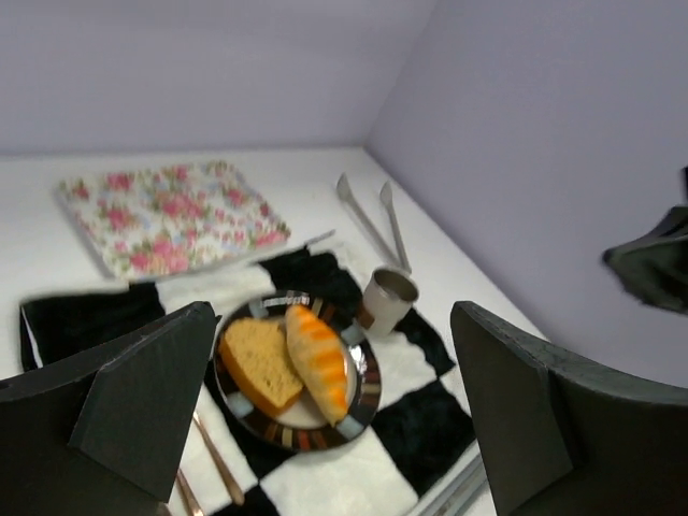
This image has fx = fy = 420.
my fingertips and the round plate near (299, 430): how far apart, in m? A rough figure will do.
0.38 metres
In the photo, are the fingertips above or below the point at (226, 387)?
above
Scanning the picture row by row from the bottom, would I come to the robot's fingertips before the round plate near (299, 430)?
no
